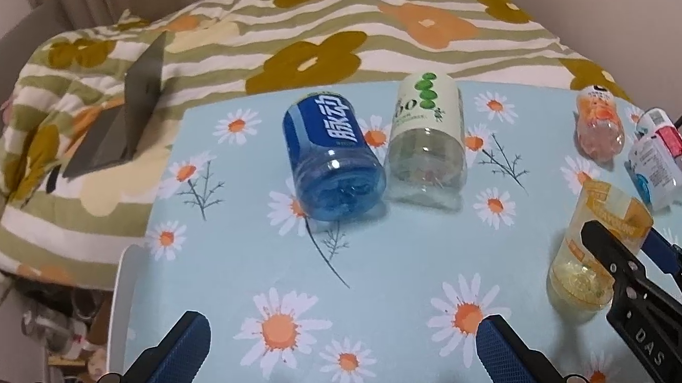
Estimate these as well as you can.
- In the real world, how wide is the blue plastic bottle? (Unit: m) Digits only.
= 0.058
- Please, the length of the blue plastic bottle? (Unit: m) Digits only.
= 0.107
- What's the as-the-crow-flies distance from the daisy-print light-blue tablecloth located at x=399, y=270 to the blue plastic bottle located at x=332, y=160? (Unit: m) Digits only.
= 0.093
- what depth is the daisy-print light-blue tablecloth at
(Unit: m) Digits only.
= 0.229
